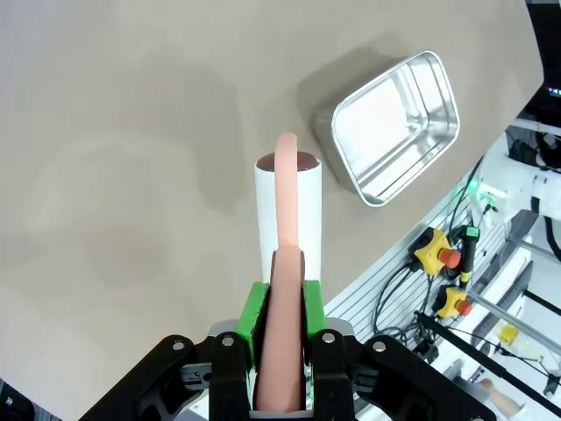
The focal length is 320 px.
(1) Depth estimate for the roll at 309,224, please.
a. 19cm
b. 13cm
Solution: a
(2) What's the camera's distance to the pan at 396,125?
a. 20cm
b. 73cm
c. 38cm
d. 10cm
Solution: c
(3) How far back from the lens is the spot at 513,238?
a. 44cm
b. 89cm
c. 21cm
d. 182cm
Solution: b
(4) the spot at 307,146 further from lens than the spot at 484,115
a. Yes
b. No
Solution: b
